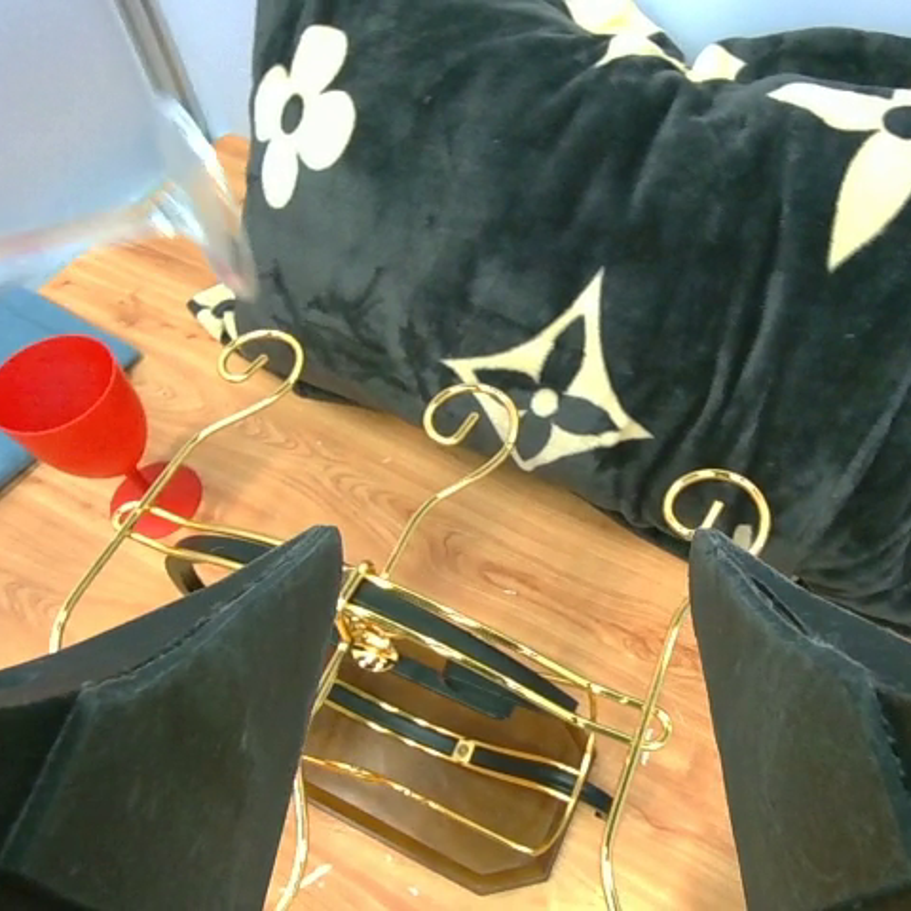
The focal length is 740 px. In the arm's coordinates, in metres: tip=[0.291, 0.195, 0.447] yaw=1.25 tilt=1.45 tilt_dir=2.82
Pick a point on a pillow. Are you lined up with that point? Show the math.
Pillow: at (801, 260)
Spot straight below the gripper: (506, 820)
Error right in the picture ~ 0.153 m
Error up in the picture ~ 0.246 m
Picture right, in the arm's axes = (cos(yaw), sin(yaw)) = (cos(1.25), sin(1.25)) = (0.315, 0.949)
Picture up, in the arm's axes = (-sin(yaw), cos(yaw)) = (-0.949, 0.315)
Move = error right * picture right + error up * picture up = 0.153 * (0.315, 0.949) + 0.246 * (-0.949, 0.315) = (-0.185, 0.223) m
New position = tip + move = (0.291, 0.195) + (-0.185, 0.223) = (0.106, 0.418) m
Length of the move = sqrt((-0.185)**2 + 0.223**2) = 0.290 m
Lined up (within 0.02 m)? 0.290 >= 0.02, so no
